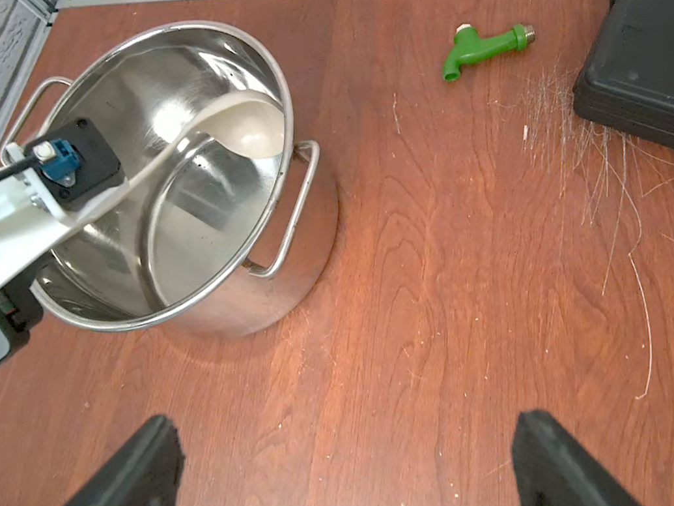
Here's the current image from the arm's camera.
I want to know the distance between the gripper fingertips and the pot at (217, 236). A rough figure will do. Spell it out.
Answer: Forty-five centimetres
